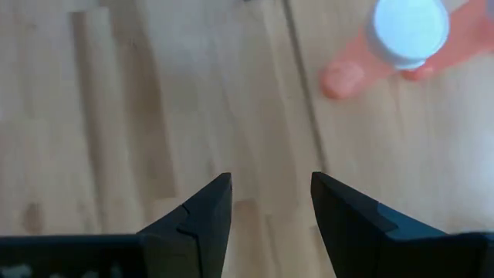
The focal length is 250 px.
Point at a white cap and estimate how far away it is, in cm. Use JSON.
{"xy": [409, 24], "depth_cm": 8.1}
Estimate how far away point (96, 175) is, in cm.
26.6
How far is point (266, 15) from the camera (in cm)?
29.7
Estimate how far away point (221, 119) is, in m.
0.282
